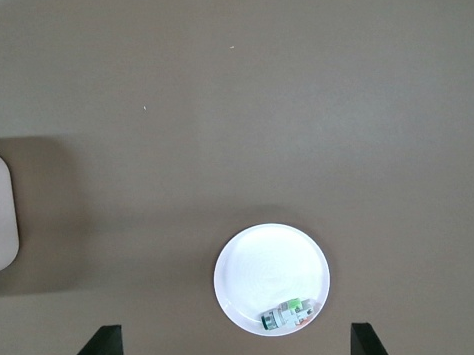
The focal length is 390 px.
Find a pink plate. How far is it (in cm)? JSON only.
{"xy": [260, 269], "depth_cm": 62.4}
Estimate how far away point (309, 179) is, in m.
0.617
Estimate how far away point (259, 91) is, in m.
0.606
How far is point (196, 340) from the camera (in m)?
0.643
